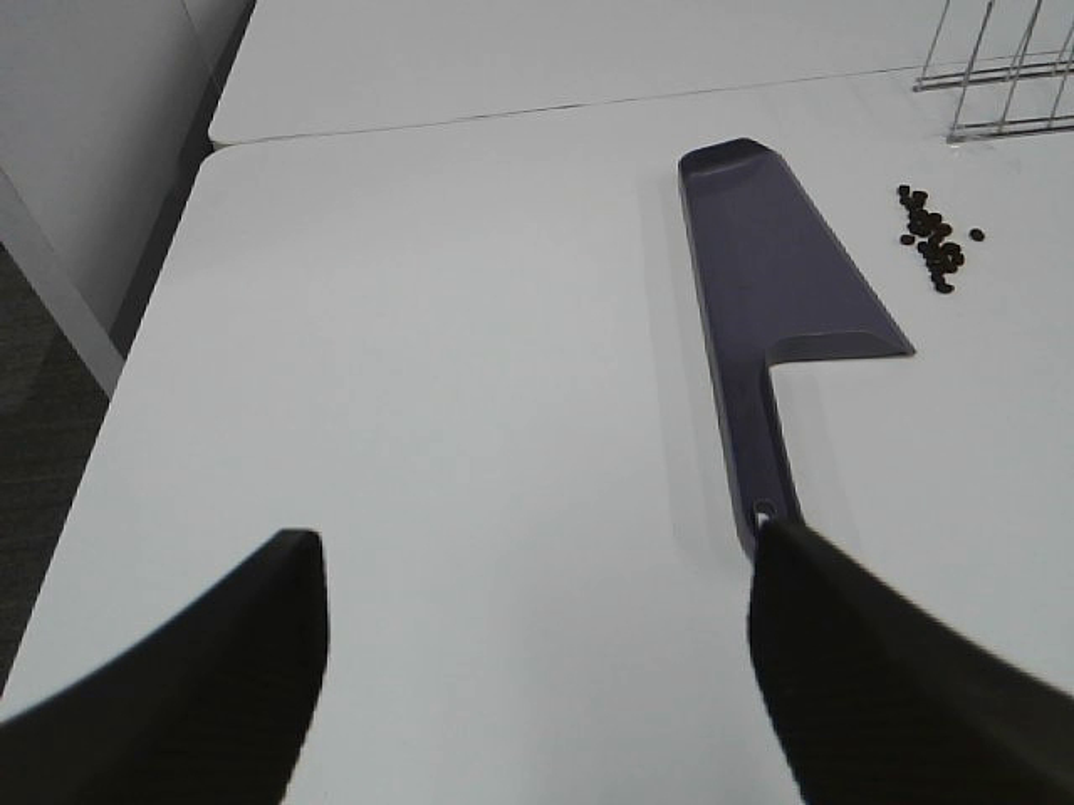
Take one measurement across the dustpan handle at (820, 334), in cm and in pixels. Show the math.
True size: about 11.4 cm
Opposite edges: (708, 353), (895, 322)
Apparent size = sqrt((895 - 708)^2 + (353 - 322)^2) = 190 px
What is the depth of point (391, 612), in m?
0.398
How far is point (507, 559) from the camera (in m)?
0.412
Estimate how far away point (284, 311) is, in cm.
54.8
